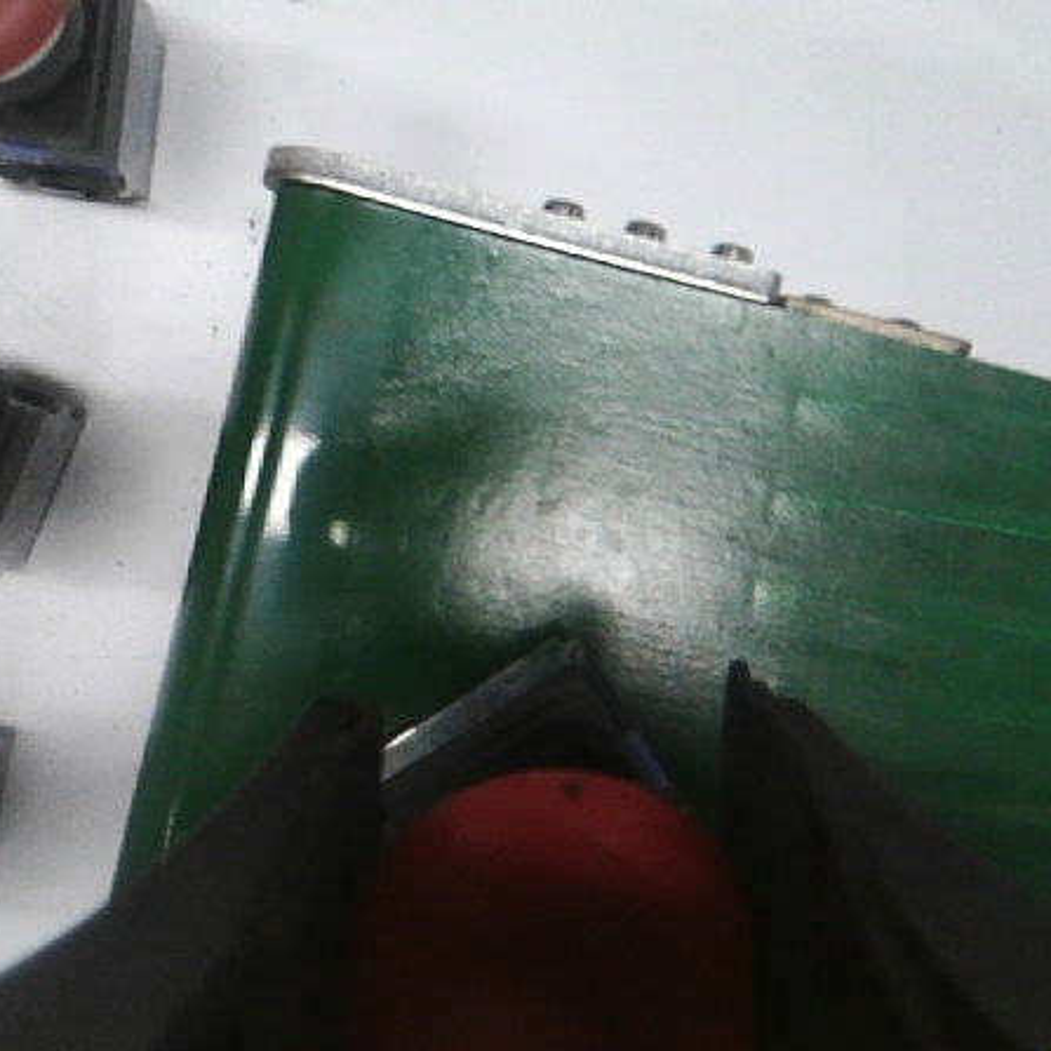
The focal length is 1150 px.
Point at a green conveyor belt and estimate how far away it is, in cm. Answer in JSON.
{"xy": [901, 588], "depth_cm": 18.4}
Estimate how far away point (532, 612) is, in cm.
17.9
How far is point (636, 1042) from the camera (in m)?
0.107
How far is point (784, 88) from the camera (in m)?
0.254
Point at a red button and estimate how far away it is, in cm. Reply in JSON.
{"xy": [551, 941], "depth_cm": 10.8}
